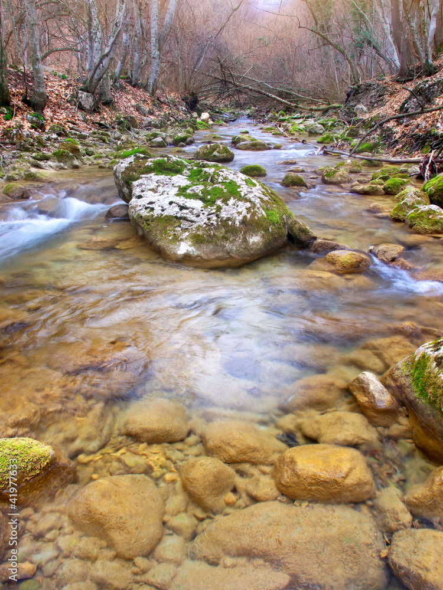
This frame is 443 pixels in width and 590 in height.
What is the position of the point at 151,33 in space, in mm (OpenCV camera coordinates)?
(-3363, -12588, 16500)

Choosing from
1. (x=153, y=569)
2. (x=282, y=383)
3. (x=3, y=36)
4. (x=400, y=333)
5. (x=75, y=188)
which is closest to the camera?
(x=153, y=569)

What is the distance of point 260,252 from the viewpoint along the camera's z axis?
455 cm

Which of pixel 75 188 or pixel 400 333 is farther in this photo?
pixel 75 188

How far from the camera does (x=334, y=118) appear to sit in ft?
60.6

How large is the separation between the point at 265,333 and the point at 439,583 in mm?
2204

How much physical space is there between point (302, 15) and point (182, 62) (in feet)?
30.7

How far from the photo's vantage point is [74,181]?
7.89 metres

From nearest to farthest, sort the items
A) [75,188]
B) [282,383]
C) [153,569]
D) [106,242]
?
1. [153,569]
2. [282,383]
3. [106,242]
4. [75,188]

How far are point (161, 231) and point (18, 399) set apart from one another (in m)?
2.84

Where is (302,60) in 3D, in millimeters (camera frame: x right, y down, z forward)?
(4974, -14380, 21031)

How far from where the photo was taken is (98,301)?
3725mm

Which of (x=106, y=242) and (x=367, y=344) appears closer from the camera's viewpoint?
(x=367, y=344)

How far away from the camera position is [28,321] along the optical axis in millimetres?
3275

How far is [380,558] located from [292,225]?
406cm

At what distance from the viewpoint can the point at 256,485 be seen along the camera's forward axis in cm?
194

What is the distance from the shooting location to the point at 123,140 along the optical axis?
40.7ft

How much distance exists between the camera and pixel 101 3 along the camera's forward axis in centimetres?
1595

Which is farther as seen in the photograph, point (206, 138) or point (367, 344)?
point (206, 138)

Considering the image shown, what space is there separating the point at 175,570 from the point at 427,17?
1830cm

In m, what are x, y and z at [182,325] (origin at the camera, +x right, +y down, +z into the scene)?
(-0.39, 0.31, 3.46)

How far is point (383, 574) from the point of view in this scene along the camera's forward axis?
5.06ft

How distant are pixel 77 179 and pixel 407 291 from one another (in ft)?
24.2
